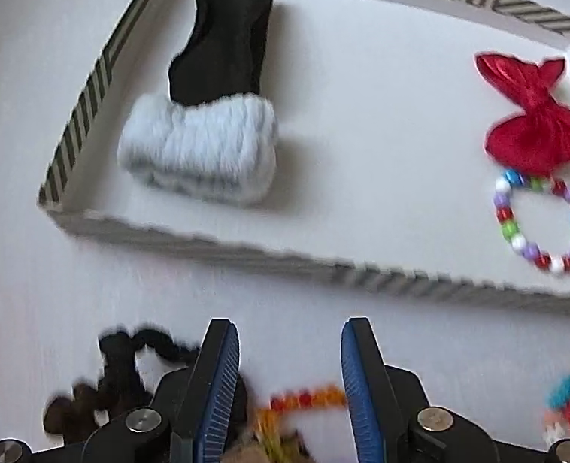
The scene depth at pixel (26, 213) is 24 cm.
Relative to the camera, pixel (386, 357) sits at a depth of 22 cm.
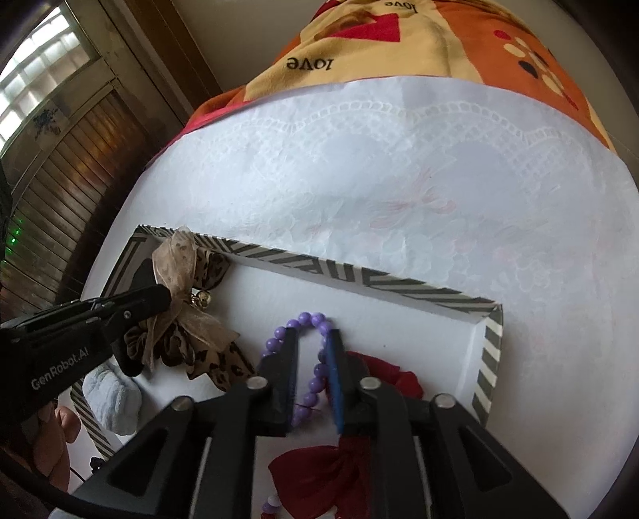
The scene depth at pixel (294, 284) is 18 cm.
Relative to the camera, pixel (338, 478) sits at a depth of 9 cm.
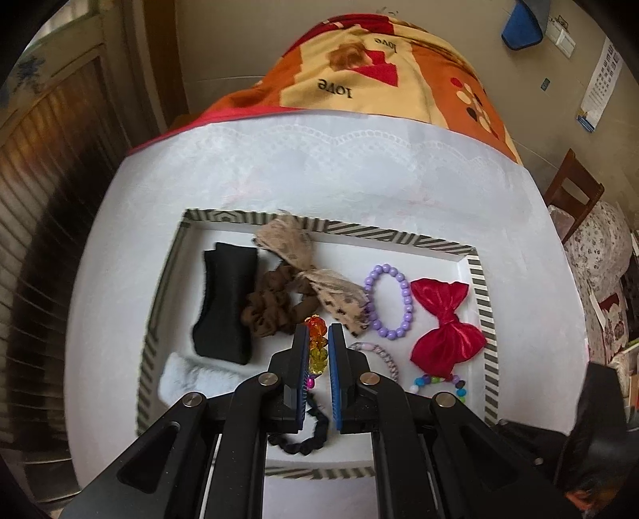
The scene depth at pixel (310, 228) is 25 cm.
Relative to the camera, pixel (401, 268) sits at a depth of 26 cm.
